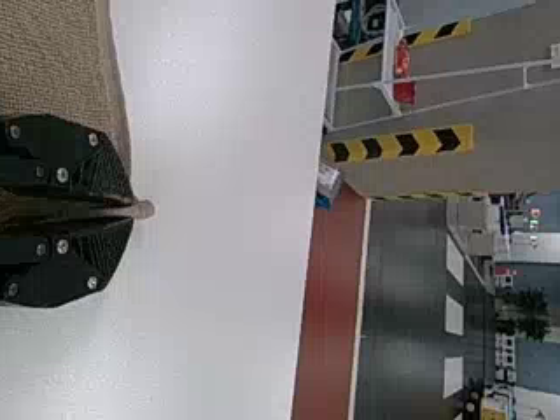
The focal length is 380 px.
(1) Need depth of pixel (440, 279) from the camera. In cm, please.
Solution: 562.7 cm
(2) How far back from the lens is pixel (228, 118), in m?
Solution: 0.286 m
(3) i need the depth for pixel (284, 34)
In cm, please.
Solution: 36.3 cm
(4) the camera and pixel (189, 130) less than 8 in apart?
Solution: No
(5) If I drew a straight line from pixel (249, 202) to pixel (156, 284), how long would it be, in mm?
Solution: 109 mm
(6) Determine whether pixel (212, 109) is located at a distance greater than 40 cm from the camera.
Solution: No
